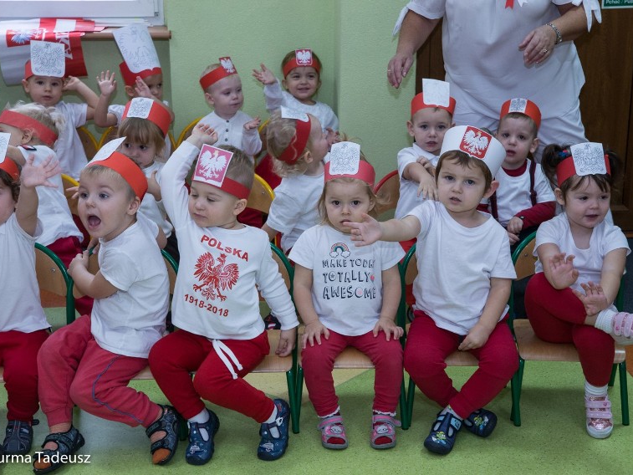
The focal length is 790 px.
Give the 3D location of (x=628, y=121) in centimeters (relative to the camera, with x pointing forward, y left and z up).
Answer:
(471, -186, 69)

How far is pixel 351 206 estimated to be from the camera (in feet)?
9.23

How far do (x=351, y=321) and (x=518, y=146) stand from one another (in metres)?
1.18

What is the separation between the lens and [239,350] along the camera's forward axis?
106 inches

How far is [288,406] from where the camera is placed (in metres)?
2.92

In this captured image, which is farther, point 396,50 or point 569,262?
point 396,50

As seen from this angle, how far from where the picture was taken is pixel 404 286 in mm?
2961

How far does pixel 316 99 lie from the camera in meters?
4.74

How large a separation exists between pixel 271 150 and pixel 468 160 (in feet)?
3.10

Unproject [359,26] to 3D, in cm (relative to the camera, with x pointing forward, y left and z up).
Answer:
(421, -23, 113)

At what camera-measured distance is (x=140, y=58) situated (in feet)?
14.0

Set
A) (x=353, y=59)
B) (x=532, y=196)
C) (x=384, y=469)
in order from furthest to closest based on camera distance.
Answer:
(x=353, y=59)
(x=532, y=196)
(x=384, y=469)

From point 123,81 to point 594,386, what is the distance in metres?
3.20

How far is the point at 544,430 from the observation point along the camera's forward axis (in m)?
2.88

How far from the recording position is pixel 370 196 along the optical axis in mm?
2846

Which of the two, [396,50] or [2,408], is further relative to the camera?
[396,50]

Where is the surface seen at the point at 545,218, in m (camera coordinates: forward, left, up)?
(3.40, -0.99, 0.08)

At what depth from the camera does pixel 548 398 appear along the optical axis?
3103mm

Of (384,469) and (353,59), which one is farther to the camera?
(353,59)

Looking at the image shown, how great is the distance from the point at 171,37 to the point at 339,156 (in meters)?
2.09

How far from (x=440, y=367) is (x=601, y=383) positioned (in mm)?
592

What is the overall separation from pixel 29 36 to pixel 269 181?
5.21 feet

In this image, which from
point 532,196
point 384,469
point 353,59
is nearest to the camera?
point 384,469
